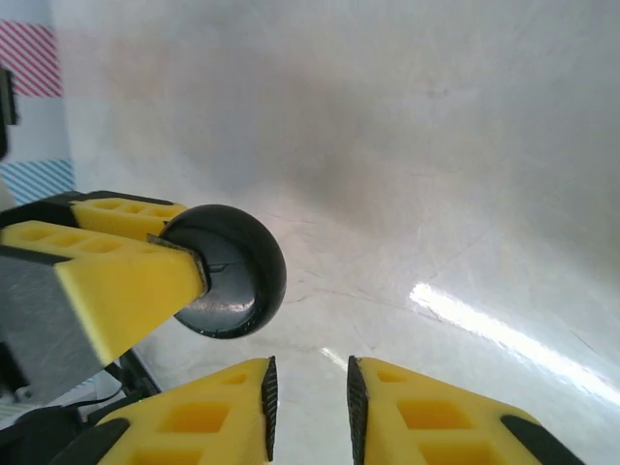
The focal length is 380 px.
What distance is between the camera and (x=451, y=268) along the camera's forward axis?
0.440ft

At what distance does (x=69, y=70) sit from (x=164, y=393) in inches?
19.30

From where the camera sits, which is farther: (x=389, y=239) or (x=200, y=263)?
(x=389, y=239)

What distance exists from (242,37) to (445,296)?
0.158 metres

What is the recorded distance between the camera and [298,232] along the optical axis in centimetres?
19.1

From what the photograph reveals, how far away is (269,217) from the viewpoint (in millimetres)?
207

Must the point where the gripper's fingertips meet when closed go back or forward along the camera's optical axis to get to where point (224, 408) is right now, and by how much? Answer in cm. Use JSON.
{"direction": "back", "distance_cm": 2.6}

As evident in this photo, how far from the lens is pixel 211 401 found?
0.069m

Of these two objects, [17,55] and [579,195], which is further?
[17,55]

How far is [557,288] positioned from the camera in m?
0.110

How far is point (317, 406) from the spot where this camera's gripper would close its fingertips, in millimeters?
131

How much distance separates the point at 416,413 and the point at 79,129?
502 millimetres

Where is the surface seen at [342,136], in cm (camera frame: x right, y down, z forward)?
(1.5, -4.1, 15.8)

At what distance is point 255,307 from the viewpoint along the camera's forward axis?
0.418ft

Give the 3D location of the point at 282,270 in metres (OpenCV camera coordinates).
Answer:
(-0.008, 0.012, 0.129)

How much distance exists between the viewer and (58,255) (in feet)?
0.367

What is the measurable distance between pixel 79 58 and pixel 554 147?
1.493 ft

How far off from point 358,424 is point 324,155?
0.379 ft

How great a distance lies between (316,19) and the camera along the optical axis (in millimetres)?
156

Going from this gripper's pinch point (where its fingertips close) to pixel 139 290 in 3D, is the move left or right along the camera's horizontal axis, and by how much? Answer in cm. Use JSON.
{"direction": "left", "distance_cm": 5.2}

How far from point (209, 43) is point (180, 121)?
2.46 inches

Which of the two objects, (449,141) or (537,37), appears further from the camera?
(449,141)

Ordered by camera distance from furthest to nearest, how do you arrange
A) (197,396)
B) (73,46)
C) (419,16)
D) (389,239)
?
(73,46)
(389,239)
(419,16)
(197,396)

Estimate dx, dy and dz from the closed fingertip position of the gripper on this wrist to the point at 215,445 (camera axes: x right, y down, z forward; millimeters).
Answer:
(-15, -4, -37)

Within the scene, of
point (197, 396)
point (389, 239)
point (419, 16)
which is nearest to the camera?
point (197, 396)

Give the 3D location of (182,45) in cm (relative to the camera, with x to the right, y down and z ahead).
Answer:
(-7.8, -11.9, 23.9)

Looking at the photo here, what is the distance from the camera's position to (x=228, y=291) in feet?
0.419
